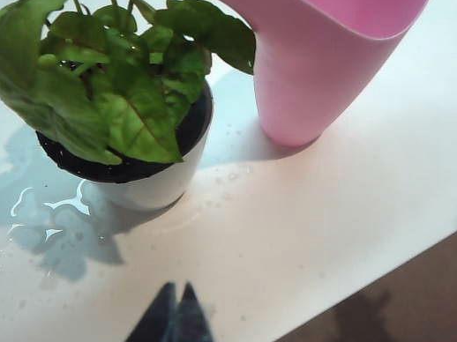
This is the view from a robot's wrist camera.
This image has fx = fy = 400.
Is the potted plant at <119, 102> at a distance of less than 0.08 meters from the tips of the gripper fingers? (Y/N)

N

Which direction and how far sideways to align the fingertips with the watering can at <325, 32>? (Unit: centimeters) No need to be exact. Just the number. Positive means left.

-8

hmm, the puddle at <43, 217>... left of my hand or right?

left

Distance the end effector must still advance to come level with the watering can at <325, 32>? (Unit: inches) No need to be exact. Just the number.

8

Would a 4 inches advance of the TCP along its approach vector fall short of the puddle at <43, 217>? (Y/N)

Y

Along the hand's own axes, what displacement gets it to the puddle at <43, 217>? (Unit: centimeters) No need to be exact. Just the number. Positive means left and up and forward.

(17, -18, 25)

